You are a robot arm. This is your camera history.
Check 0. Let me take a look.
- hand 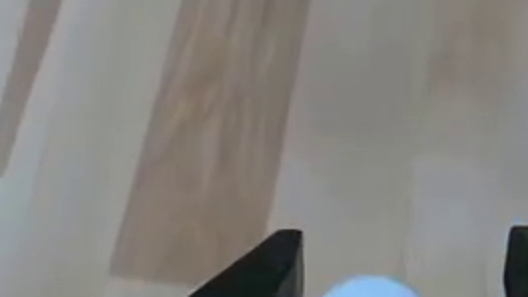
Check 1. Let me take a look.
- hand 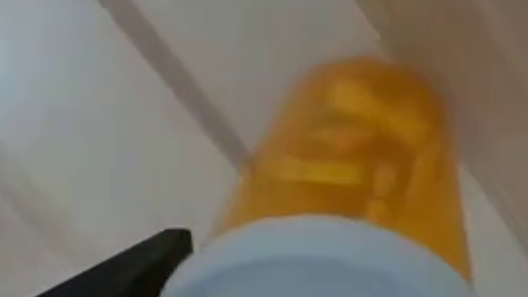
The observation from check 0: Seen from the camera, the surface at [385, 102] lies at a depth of 21.4 cm.
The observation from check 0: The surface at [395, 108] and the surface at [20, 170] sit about 12.6 cm from each other.
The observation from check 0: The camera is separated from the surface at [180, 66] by 23.1 cm.
